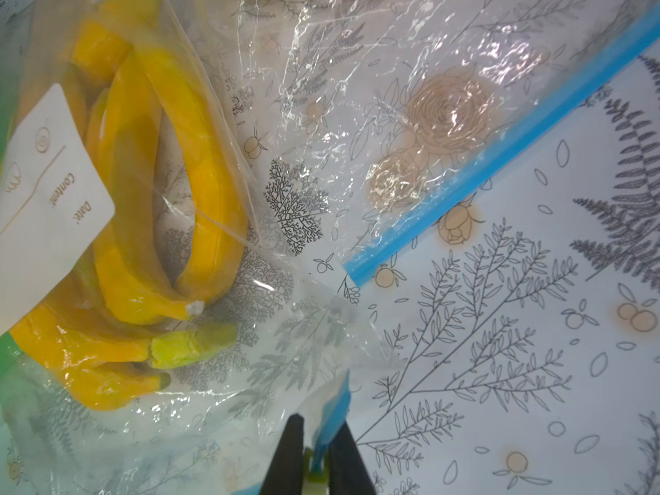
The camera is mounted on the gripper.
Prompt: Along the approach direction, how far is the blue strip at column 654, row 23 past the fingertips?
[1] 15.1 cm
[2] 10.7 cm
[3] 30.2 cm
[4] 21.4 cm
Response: 2

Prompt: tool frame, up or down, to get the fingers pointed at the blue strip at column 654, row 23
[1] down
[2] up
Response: 2

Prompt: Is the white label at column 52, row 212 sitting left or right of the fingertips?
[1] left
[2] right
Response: 1

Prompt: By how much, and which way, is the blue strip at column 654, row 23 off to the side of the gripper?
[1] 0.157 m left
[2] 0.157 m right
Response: 2

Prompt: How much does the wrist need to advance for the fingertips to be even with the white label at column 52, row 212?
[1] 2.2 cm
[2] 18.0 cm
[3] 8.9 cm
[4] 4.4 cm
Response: 3

